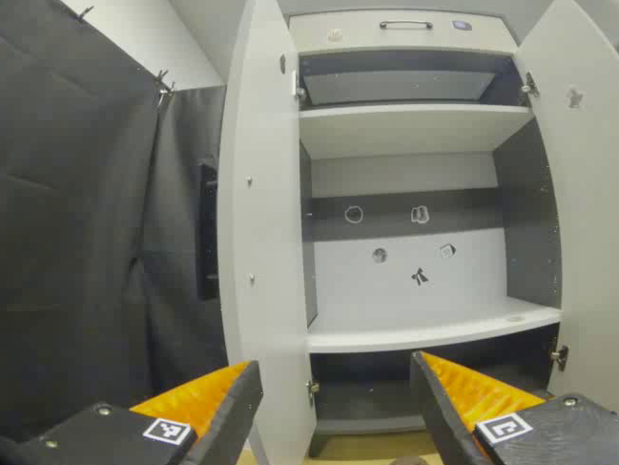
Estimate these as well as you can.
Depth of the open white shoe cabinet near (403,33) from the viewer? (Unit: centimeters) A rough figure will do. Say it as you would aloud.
fifty-three centimetres
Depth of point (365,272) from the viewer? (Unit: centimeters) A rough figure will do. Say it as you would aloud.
seventy-six centimetres
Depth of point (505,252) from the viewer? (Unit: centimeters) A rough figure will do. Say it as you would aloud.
seventy centimetres
